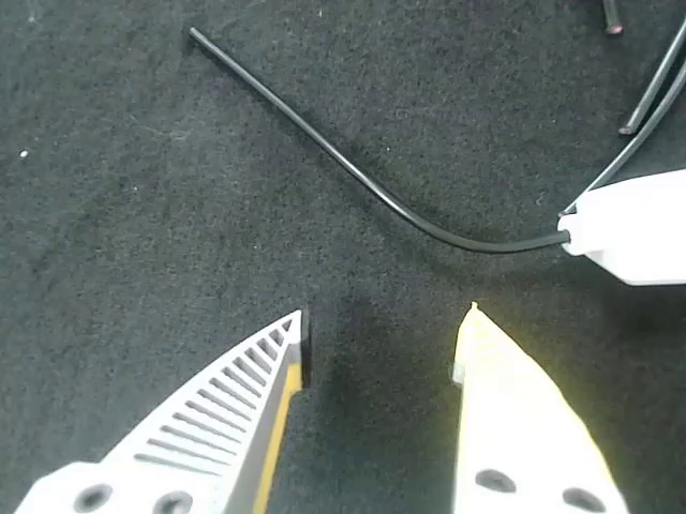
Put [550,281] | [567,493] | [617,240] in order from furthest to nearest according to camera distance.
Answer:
[550,281] > [617,240] > [567,493]

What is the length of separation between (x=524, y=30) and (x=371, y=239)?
0.08 meters

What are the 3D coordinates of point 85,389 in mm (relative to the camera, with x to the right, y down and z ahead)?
(-72, 41, 143)

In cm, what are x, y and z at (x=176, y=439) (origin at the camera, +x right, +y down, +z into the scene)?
(-2.7, 3.2, 8.4)

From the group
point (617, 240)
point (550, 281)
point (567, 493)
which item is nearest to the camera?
point (567, 493)

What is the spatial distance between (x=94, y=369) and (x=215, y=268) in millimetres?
46

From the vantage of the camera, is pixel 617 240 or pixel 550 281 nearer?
pixel 617 240

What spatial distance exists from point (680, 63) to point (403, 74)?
0.08 metres

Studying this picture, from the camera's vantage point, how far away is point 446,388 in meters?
0.14

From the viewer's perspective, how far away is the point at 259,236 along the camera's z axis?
145mm

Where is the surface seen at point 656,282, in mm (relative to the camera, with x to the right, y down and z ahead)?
(74, 7, 111)

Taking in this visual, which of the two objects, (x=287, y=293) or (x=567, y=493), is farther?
(x=287, y=293)

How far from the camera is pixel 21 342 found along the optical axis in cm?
14.6

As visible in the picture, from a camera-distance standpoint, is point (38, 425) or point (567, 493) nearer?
point (567, 493)

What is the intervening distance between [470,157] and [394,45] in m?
0.04

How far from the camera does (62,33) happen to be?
0.516ft

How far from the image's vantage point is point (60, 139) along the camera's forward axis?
15.3 centimetres

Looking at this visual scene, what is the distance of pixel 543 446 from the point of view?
3.15 inches

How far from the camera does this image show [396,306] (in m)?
0.14

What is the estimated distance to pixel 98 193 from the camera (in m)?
0.15

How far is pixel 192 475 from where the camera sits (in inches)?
2.91

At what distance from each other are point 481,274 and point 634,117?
6.3cm

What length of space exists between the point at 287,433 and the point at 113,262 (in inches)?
2.84
